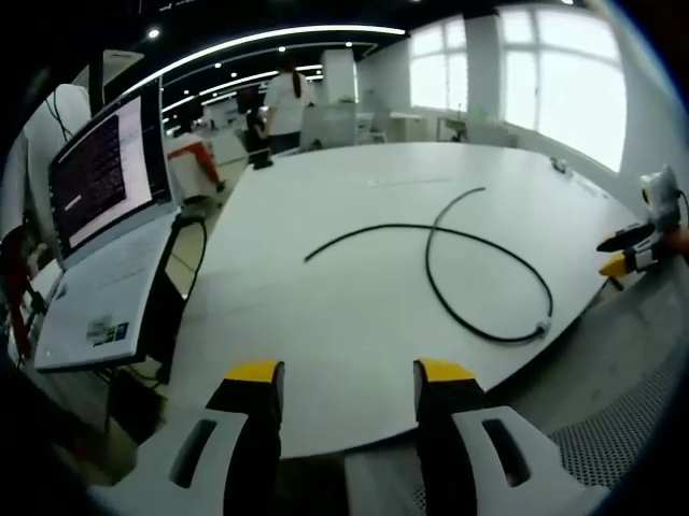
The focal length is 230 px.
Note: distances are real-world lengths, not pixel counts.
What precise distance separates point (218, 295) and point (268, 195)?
40.5cm

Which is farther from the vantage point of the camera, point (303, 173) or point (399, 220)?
point (303, 173)

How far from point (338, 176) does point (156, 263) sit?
625 mm

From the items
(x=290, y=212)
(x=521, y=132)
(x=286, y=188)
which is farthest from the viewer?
(x=521, y=132)

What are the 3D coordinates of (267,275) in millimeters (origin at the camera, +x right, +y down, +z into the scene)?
(-136, 27, 369)

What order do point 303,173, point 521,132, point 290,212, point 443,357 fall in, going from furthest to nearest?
point 521,132 → point 303,173 → point 290,212 → point 443,357

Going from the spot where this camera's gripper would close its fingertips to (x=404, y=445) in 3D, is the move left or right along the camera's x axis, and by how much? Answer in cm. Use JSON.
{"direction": "right", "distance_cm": 5.2}

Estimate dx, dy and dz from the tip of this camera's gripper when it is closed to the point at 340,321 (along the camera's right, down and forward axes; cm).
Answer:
(-1.3, 2.3, 17.6)

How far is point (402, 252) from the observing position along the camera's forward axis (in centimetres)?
39.6

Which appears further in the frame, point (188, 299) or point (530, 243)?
point (530, 243)

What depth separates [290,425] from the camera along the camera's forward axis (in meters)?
0.186

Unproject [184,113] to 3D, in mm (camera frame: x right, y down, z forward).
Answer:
(-2369, -2130, 2136)

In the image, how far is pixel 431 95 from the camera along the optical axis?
9.717ft

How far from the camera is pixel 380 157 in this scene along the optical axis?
0.884 m

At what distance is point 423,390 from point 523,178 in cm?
107.4

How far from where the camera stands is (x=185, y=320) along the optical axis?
293mm

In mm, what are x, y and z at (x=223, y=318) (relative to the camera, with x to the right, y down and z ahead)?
(-188, 89, 299)

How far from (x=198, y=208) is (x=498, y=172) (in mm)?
2967

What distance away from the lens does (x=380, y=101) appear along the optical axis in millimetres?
4207

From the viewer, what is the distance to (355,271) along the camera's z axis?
365mm

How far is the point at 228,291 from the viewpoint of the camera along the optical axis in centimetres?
34.2

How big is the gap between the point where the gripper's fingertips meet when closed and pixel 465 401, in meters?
0.064

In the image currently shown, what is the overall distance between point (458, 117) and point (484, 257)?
333.3 centimetres

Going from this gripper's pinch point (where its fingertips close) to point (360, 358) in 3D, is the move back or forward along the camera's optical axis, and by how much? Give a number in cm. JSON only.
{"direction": "forward", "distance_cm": 13.3}

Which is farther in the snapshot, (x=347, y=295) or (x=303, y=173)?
(x=303, y=173)

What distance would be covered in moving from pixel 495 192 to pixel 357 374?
2.233 feet

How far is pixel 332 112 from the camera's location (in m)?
1.361
